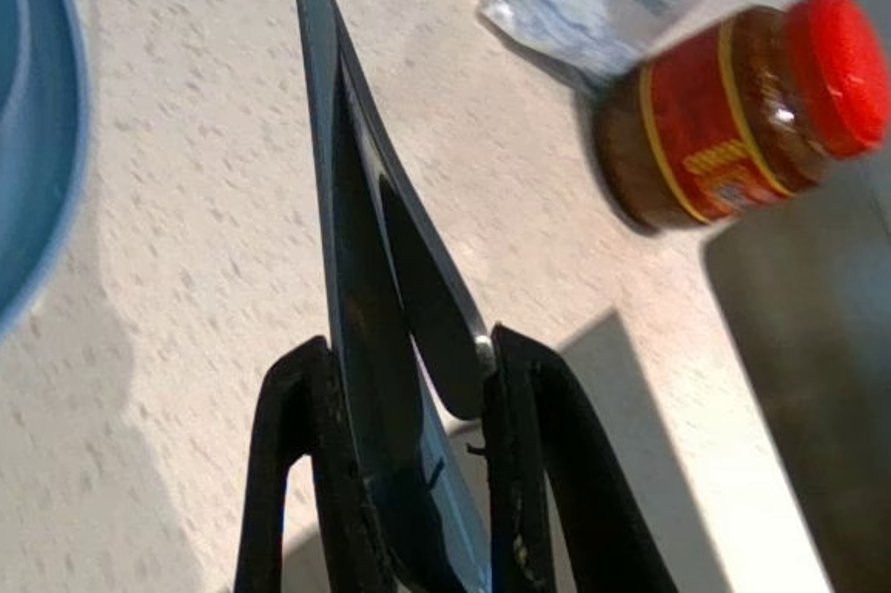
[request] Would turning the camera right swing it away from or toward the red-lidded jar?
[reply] Toward
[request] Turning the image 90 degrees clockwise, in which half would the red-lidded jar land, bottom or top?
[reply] Bottom
